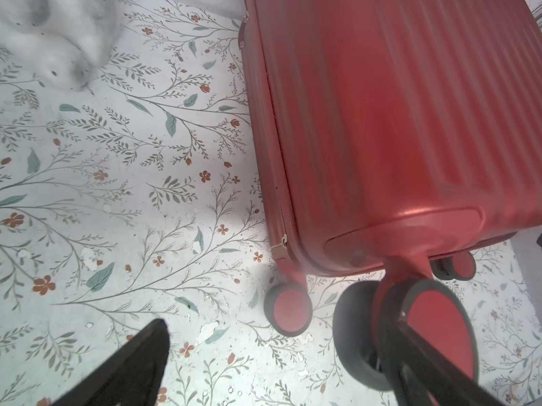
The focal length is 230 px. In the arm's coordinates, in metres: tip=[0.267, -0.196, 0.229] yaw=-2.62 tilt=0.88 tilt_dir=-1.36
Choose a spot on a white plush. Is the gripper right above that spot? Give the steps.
White plush: pixel (61, 42)
Where the gripper would land: (223, 303)
Offset right in the picture ≈ -0.208 m
Offset up in the picture ≈ 0.262 m
Picture right, in the arm's axes = (cos(yaw), sin(yaw)) = (cos(-2.62), sin(-2.62)) = (-0.867, -0.498)
Picture up, in the arm's axes = (-sin(yaw), cos(yaw)) = (0.498, -0.867)
Move = offset right * picture right + offset up * picture up = -0.208 * (-0.867, -0.498) + 0.262 * (0.498, -0.867) = (0.311, -0.124) m
Goal = tip + move = (0.267, -0.196) + (0.311, -0.124) = (0.578, -0.320) m
Distance to move = sqrt(0.311^2 + (-0.124)^2) = 0.335 m
Lined up (within 0.02 m)? 0.335 >= 0.02, so no
